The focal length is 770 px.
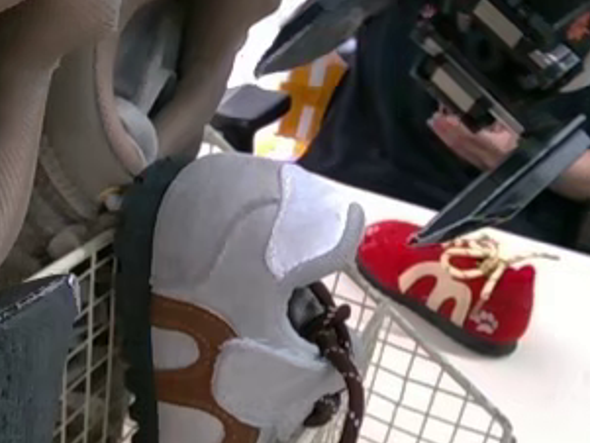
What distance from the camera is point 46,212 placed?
20.8 cm

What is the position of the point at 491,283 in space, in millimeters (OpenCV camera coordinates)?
(138, 44, 550)

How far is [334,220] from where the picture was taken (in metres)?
0.20

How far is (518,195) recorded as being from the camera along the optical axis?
27.4cm

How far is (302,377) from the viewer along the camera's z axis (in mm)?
207

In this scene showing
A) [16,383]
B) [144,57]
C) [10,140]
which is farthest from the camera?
[144,57]

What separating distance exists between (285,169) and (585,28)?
0.438 feet

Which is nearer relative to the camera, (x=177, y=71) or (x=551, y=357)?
(x=177, y=71)

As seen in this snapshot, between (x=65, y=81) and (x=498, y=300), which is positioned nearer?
(x=65, y=81)

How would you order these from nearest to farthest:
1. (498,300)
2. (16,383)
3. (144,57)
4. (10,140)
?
(16,383), (10,140), (144,57), (498,300)

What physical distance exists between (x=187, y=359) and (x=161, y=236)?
3.3cm

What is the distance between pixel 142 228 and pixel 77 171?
0.075 feet

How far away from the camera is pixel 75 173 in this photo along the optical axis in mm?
206

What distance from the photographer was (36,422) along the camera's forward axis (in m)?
0.09

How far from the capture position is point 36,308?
0.09m

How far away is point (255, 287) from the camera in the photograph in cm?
19.7

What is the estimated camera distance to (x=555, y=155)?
27.9 cm

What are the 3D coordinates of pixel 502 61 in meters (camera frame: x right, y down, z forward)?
(0.073, -0.056, 0.276)

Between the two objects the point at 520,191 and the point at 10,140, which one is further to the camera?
the point at 520,191

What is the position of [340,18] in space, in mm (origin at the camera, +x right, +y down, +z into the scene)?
(16, -72, 278)

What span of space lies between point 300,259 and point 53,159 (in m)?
0.07

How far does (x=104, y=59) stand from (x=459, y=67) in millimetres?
141
